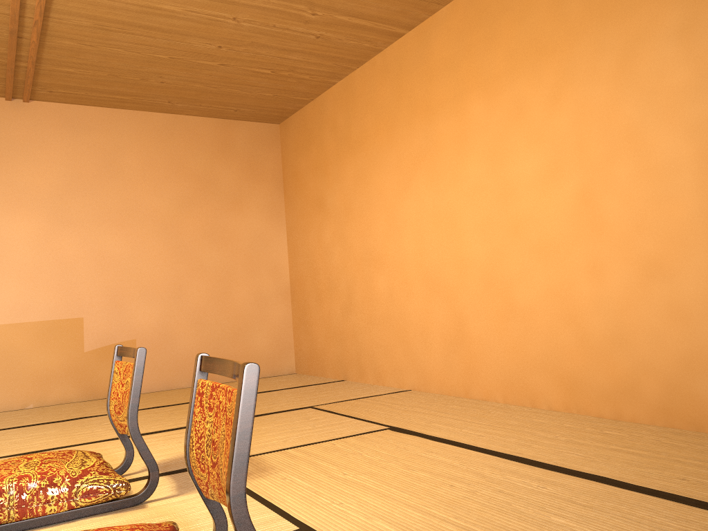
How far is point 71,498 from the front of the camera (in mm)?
1999

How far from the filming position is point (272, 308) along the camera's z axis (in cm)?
599

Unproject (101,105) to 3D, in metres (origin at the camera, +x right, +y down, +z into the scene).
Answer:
(-2.17, -1.48, 5.27)

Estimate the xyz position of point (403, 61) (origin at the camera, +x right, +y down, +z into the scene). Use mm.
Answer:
(349, -1523, 4324)

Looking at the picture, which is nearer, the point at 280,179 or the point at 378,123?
the point at 378,123

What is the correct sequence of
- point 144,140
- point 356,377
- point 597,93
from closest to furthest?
1. point 597,93
2. point 356,377
3. point 144,140

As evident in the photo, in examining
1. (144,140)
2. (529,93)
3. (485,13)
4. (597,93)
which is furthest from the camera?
(144,140)

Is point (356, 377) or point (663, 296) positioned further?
point (356, 377)

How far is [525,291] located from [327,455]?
150cm

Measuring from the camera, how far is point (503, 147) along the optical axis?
352 cm

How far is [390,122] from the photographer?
449cm

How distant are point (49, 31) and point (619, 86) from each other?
3392mm

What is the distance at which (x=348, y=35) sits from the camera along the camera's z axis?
4247 mm

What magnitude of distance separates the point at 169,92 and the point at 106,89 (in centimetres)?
49

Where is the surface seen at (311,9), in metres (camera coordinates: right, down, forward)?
(-0.27, -1.68, 3.83)

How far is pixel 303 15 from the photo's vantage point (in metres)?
3.91

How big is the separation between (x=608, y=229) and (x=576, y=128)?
55 centimetres

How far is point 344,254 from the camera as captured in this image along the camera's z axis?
514 cm

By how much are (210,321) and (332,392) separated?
166cm

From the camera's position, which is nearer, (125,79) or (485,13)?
(485,13)

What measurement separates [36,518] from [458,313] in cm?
264

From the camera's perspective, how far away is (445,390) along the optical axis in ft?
13.3

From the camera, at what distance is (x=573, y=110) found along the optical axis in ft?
10.2
